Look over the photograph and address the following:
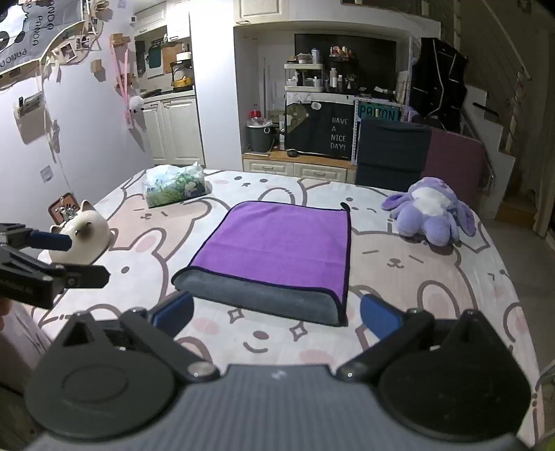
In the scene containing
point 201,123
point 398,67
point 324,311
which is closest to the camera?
point 324,311

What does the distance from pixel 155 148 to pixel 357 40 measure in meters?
2.459

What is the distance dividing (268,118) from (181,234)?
2.285 meters

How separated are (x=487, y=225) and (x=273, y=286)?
7.973ft

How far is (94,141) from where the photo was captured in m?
0.918

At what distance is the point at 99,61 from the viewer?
0.760 m

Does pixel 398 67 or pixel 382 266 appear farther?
pixel 398 67

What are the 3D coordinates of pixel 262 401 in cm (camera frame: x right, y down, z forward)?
(-0.4, 3.7, 4.9)

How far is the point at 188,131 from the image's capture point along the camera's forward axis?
242.1 centimetres

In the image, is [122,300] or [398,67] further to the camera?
[398,67]

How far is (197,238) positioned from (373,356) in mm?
535

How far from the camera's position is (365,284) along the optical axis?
0.440 metres

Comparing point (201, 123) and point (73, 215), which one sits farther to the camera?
point (201, 123)

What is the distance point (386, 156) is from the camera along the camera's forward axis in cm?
121.8

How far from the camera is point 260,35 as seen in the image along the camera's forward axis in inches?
78.90

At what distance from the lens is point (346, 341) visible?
13.84 inches

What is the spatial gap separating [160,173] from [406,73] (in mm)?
1988

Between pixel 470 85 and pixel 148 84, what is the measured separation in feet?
11.467

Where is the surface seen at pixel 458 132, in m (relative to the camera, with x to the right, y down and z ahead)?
(1.477, -0.847, 1.618)

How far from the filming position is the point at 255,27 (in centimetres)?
173.1

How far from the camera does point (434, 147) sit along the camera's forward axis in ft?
5.226

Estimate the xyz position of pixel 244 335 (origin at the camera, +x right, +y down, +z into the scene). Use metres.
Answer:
(-0.051, 0.151, 0.366)

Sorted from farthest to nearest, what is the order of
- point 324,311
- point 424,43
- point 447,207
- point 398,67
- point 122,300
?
point 398,67 > point 424,43 > point 447,207 > point 122,300 > point 324,311
